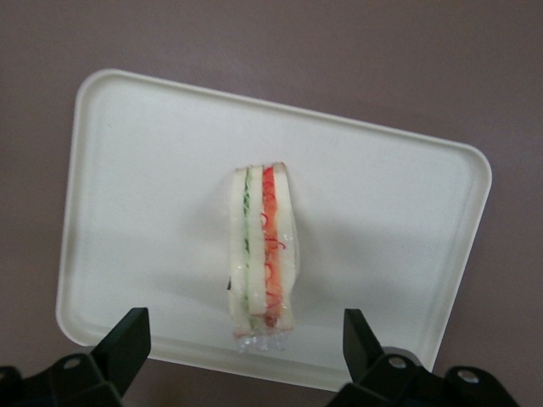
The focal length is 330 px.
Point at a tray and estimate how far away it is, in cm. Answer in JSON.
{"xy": [136, 186], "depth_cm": 30.6}
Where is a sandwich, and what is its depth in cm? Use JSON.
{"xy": [264, 254], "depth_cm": 25.4}
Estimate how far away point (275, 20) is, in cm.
28.4
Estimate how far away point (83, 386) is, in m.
0.09
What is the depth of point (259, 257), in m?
0.25
